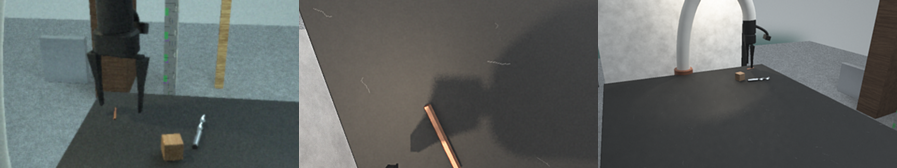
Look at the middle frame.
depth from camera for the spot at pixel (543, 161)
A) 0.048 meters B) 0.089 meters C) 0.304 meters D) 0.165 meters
D

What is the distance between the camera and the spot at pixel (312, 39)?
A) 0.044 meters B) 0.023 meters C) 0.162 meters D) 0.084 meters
C

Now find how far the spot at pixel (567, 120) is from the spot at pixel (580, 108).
0.010 meters

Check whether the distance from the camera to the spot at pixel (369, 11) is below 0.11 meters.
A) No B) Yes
A

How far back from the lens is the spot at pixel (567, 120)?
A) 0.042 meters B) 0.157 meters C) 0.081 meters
B

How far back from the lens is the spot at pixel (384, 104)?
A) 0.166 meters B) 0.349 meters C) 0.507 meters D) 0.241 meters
A

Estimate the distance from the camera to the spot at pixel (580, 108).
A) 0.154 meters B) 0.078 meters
A

